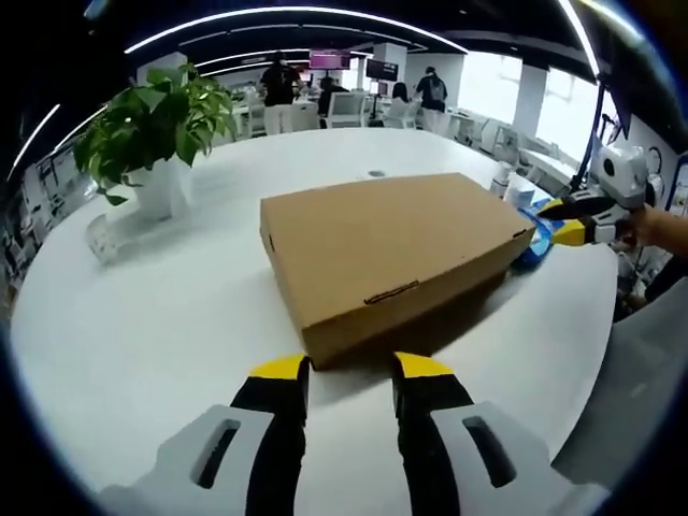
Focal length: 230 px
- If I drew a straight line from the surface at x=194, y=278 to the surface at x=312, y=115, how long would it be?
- 295.0 cm
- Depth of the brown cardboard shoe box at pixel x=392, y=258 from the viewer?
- 16.6 cm
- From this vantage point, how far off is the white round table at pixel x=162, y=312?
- 20.3 cm
